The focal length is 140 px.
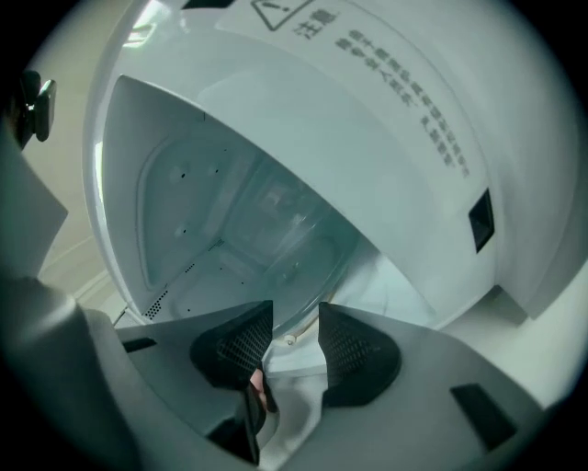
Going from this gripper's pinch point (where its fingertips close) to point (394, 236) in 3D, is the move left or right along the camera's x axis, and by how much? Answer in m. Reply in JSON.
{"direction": "right", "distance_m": 0.033}

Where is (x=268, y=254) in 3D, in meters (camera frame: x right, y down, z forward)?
(-0.064, 0.051, 0.337)

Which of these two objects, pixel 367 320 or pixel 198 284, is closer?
pixel 367 320

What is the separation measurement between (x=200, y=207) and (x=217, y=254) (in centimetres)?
15.3

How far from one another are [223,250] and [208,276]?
81 mm

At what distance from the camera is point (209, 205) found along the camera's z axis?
217 mm

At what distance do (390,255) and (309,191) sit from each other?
0.760 feet

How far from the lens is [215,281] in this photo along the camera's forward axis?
0.888 ft

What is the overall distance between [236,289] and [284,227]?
0.597 ft

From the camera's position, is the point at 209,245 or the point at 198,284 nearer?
the point at 198,284

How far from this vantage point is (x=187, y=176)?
0.413 ft

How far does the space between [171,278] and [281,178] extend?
0.879 feet

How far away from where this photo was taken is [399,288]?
70mm

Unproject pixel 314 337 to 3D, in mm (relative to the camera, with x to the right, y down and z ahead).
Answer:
(18, 94, 108)

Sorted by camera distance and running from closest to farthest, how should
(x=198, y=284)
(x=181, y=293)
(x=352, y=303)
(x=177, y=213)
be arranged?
(x=352, y=303)
(x=177, y=213)
(x=181, y=293)
(x=198, y=284)

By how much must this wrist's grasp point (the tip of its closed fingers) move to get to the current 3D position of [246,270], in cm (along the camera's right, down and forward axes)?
(-11.7, 4.4, 23.6)

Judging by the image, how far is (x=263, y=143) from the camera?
2.6cm

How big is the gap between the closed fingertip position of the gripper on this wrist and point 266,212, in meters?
0.210

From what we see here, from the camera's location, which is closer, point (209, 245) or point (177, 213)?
point (177, 213)

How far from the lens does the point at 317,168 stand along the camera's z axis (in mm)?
28

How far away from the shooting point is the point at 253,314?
7.7 cm

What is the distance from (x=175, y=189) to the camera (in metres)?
0.122

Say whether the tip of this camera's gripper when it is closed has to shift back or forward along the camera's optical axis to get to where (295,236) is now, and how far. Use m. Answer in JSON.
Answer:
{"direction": "forward", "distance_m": 0.193}

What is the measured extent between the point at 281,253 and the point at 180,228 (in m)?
0.212

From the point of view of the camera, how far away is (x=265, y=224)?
300mm

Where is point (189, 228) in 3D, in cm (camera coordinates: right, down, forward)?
(-17.6, -0.8, 20.1)

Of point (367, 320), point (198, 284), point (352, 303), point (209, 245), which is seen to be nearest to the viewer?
point (367, 320)
